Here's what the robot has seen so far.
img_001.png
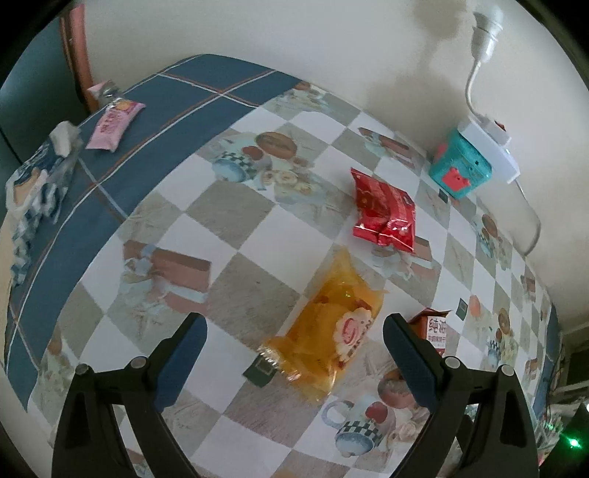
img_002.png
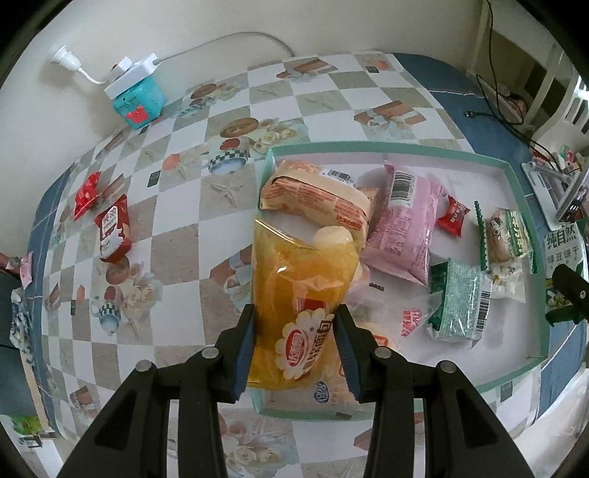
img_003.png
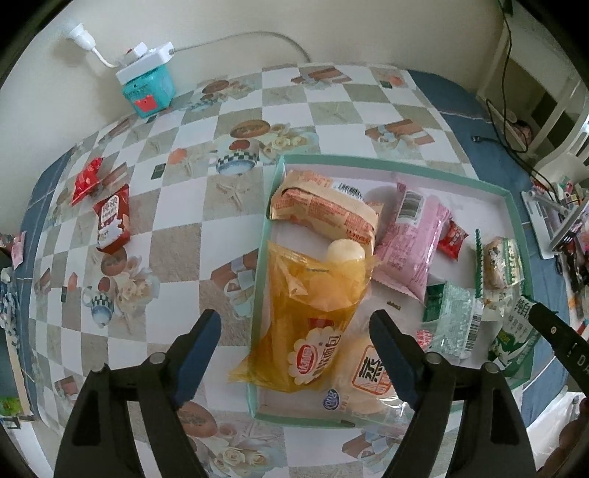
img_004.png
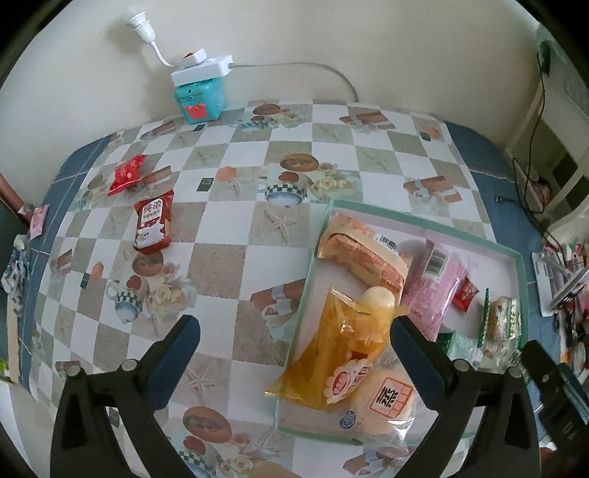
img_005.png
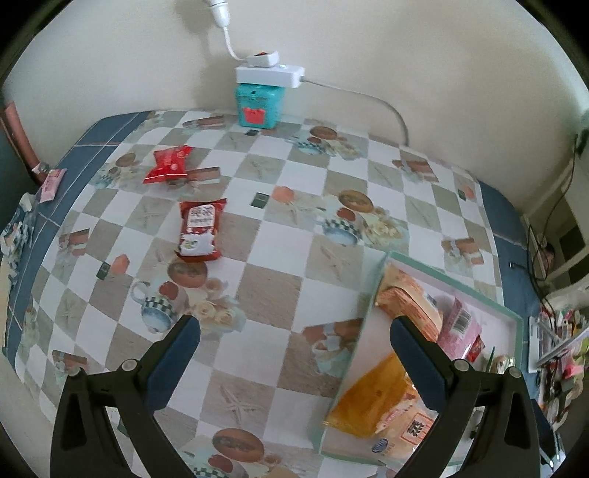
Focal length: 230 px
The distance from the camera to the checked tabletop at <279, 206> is 29 cm.
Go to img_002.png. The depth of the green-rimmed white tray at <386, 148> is 19 cm.
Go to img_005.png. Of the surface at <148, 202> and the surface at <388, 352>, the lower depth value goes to the surface at <388, 352>.
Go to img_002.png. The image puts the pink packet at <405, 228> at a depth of 15 cm.
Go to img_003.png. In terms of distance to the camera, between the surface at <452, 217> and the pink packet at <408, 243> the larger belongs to the surface at <452, 217>.
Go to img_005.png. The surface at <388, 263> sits 25 cm from the camera.
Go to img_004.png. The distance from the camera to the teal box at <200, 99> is 31 cm.
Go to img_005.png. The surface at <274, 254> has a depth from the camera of 26 cm.
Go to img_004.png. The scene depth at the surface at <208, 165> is 30 cm.
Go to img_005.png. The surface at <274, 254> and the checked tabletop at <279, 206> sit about 7 cm from each other.
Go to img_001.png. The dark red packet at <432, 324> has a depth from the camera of 18 cm.
